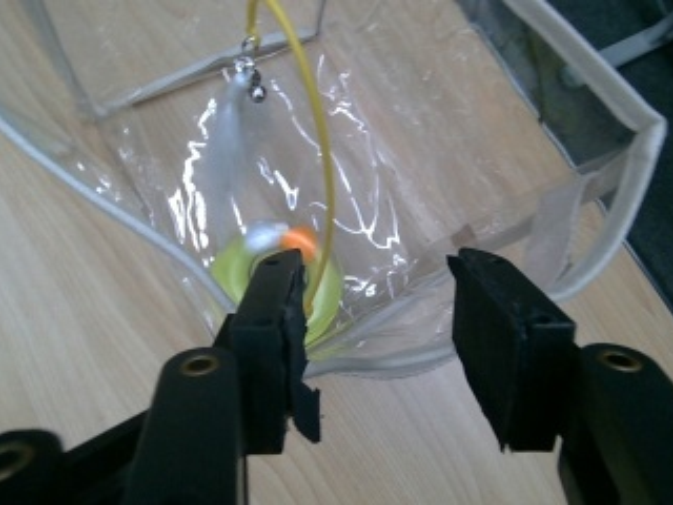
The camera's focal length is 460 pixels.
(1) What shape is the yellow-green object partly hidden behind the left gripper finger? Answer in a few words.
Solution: Round, like a ring
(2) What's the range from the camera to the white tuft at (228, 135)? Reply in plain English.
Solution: The image puts the white tuft at (228, 135) at a depth of 36.0cm.
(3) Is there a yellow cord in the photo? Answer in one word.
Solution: Yes
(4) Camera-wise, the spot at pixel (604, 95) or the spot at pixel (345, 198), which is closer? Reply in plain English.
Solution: Checking the spot at pixel (604, 95) against the spot at pixel (345, 198), the one with less depth is the spot at pixel (604, 95).
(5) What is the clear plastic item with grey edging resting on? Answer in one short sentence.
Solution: It is resting on a light wood-grain surface.
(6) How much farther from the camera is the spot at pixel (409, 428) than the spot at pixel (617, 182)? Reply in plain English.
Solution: Compared with the spot at pixel (617, 182), the spot at pixel (409, 428) is farther from the lens by 14.5cm.
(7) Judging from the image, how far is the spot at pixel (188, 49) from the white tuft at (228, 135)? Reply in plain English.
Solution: The spot at pixel (188, 49) and the white tuft at (228, 135) are 8.1cm apart.
